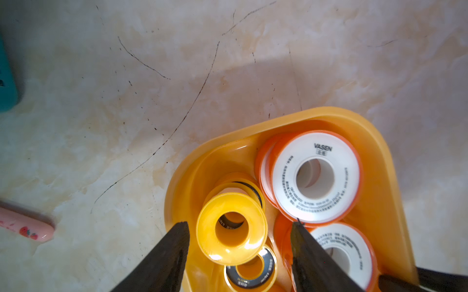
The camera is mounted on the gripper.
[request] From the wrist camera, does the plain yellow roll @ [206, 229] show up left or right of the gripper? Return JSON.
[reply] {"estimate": "left"}
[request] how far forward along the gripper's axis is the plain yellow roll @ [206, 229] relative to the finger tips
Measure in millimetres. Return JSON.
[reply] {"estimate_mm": 21}
